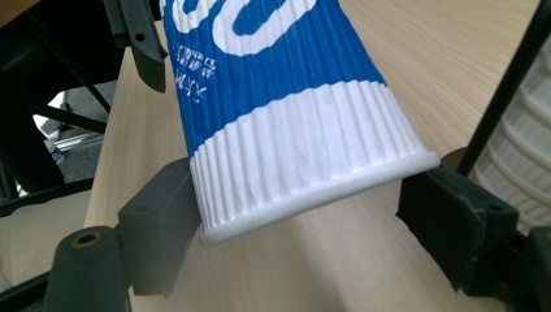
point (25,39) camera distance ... 33 cm.
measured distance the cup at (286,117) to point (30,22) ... 43 cm.
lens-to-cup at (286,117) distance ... 6 cm.
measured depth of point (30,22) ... 33 cm.
